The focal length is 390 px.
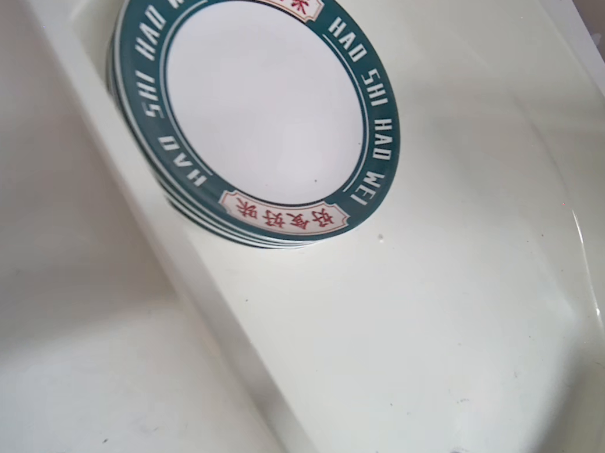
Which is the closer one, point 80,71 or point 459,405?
point 80,71

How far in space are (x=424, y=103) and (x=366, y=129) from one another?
0.12 meters

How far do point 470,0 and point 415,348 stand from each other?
259 millimetres

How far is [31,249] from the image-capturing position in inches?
6.82

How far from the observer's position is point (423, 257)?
30.2cm

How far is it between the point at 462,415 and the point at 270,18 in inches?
11.06

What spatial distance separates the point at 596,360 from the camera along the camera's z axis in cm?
34.8

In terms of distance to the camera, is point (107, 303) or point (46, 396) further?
point (107, 303)

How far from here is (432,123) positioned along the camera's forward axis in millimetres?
365

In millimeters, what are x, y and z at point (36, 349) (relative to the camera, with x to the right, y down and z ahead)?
(-121, 53, 163)

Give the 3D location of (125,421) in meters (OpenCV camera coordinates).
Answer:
(-0.084, 0.087, 0.173)

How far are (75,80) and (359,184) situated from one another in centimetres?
17.5

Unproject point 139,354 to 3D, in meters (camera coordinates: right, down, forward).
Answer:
(-0.082, 0.060, 0.185)

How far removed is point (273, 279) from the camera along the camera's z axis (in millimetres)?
235

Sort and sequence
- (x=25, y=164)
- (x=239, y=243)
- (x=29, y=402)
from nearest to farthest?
(x=29, y=402)
(x=25, y=164)
(x=239, y=243)

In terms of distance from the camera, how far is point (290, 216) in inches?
8.84

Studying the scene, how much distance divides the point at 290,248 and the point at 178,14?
0.15 metres

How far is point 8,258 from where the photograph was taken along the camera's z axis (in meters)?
0.17

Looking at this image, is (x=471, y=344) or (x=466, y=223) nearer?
(x=471, y=344)

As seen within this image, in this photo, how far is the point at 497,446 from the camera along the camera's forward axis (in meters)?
0.28

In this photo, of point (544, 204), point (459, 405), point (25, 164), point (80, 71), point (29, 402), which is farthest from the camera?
point (544, 204)

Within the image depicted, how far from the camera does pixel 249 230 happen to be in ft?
0.66

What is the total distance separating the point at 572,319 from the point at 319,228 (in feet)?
0.85
